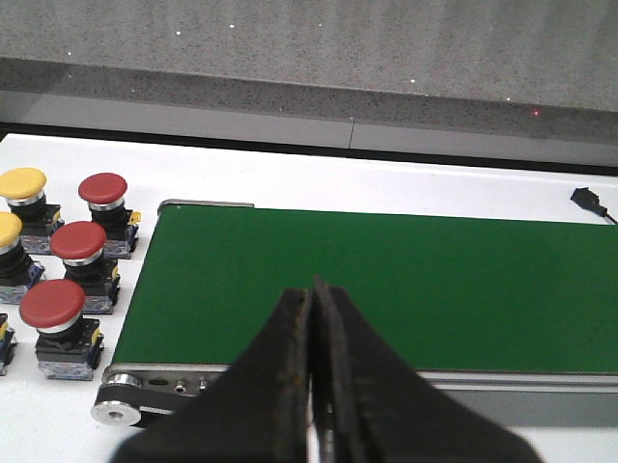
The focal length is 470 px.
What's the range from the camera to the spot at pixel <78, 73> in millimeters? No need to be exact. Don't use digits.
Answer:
Five hundred twenty-four millimetres.
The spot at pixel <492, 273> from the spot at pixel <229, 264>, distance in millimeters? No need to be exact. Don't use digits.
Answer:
Two hundred five millimetres.
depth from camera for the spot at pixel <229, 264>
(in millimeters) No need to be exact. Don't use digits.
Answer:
Three hundred fifty-six millimetres.
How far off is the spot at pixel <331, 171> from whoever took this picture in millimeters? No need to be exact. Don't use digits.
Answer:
Five hundred seventy-five millimetres.
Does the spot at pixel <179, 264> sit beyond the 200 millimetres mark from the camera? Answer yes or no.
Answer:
Yes.
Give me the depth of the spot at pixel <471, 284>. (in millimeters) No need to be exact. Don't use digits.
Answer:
Three hundred sixty-two millimetres.
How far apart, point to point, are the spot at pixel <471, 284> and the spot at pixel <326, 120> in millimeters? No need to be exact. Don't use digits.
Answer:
Two hundred eighty-one millimetres.
